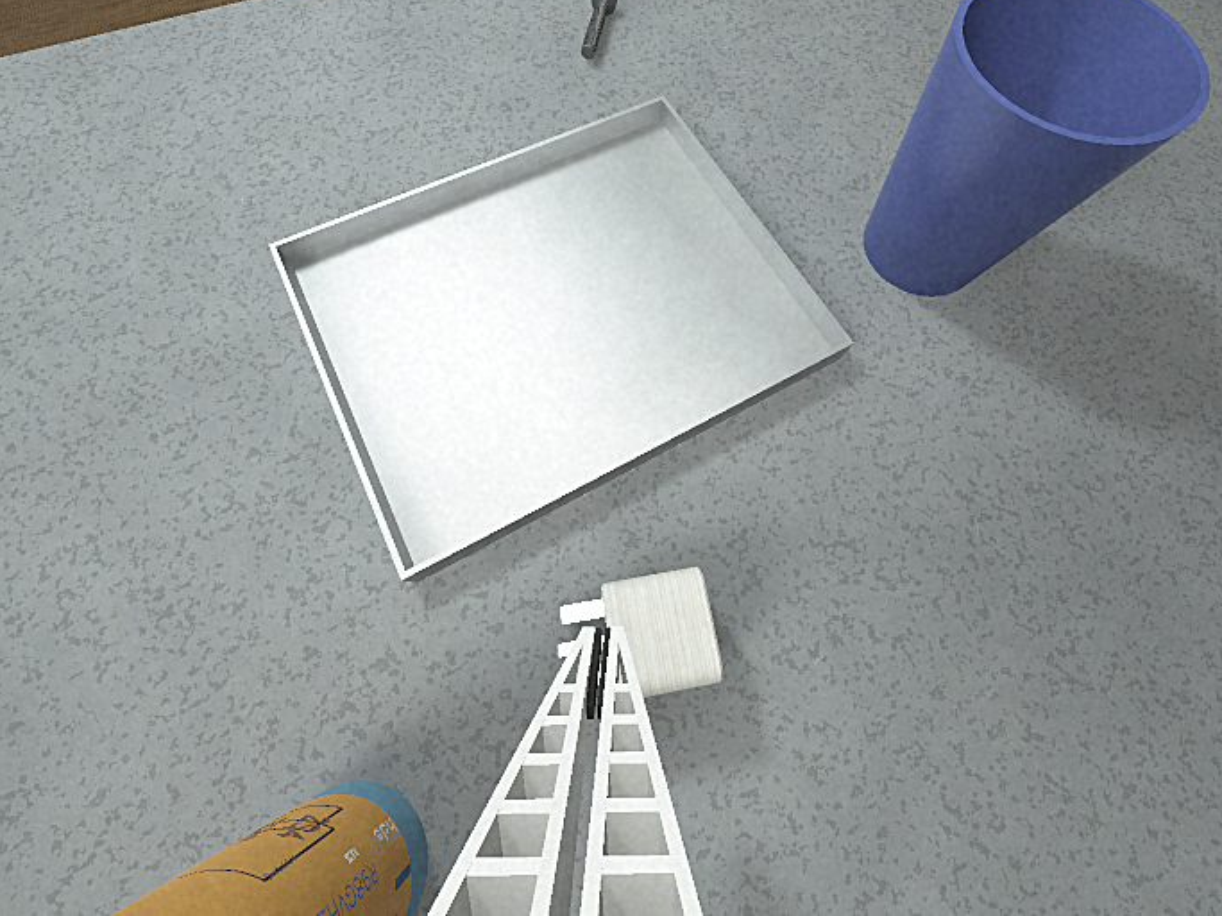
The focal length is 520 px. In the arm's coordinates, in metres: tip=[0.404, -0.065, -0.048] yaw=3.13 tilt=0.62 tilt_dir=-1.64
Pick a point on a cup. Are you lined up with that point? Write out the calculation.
Cup: pixel (1013, 160)
Where the gripper would land if it went straight down: (608, 629)
Offset right in the image ≈ 0.136 m
Offset up in the image ≈ 0.147 m
Image right, in the arm's axes = (cos(yaw), sin(yaw)) = (cos(3.13), sin(3.13)) = (-1.000, 0.012)
Image up, in the arm's axes = (-sin(yaw), cos(yaw)) = (-0.012, -1.000)
Move = offset right · image right + offset up · image up = 0.136 · (-1.000, 0.012) + 0.147 · (-0.012, -1.000) = (-0.138, -0.145) m
New position = tip + move = (0.404, -0.065) + (-0.138, -0.145) = (0.266, -0.210) m
Distance to move = √((-0.138)² + (-0.145)²) = 0.200 m
Lined up (within 0.02 m)? 0.200 ≥ 0.02, so no
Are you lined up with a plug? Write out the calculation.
Plug: pixel (659, 628)
Where the gripper would land if it went straight down: (608, 629)
Offset right in the image ≈ 0.016 m
Offset up in the image ≈ 0.000 m
Image right, in the arm's axes = (cos(yaw), sin(yaw)) = (cos(3.13), sin(3.13)) = (-1.000, 0.012)
Image up, in the arm's axes = (-sin(yaw), cos(yaw)) = (-0.012, -1.000)
Move = offset right · image right + offset up · image up = 0.016 · (-1.000, 0.012) + 0.000 · (-0.012, -1.000) = (-0.016, 0.000) m
New position = tip + move = (0.404, -0.065) + (-0.016, 0.000) = (0.388, -0.065) m
Distance to move = √((-0.016)² + 0.000²) = 0.016 m
Lined up (within 0.02 m)? 0.016 < 0.02, so yes
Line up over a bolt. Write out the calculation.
Bolt: pixel (600, 15)
Where the gripper would land if it went straight down: (608, 629)
Offset right in the image ≈ -0.007 m
Offset up in the image ≈ 0.334 m
Image right, in the arm's axes = (cos(yaw), sin(yaw)) = (cos(3.13), sin(3.13)) = (-1.000, 0.012)
Image up, in the arm's axes = (-sin(yaw), cos(yaw)) = (-0.012, -1.000)
Move = offset right · image right + offset up · image up = -0.007 · (-1.000, 0.012) + 0.334 · (-0.012, -1.000) = (0.003, -0.334) m
New position = tip + move = (0.404, -0.065) + (0.003, -0.334) = (0.407, -0.399) m
Distance to move = √(0.003² + (-0.334)²) = 0.334 m
Lined up before moving (within 0.02 m)? 0.334 ≥ 0.02, so no
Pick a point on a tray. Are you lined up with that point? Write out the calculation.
Tray: pixel (546, 328)
Where the gripper would land if it went straight down: (608, 629)
Offset right in the image ≈ -0.031 m
Offset up in the image ≈ 0.131 m
Image right, in the arm's axes = (cos(yaw), sin(yaw)) = (cos(3.13), sin(3.13)) = (-1.000, 0.012)
Image up, in the arm's axes = (-sin(yaw), cos(yaw)) = (-0.012, -1.000)
Move = offset right · image right + offset up · image up = -0.031 · (-1.000, 0.012) + 0.131 · (-0.012, -1.000) = (0.029, -0.131) m
New position = tip + move = (0.404, -0.065) + (0.029, -0.131) = (0.433, -0.196) m
Distance to move = √(0.029² + (-0.131)²) = 0.134 m
Lined up (within 0.02 m)? 0.134 ≥ 0.02, so no
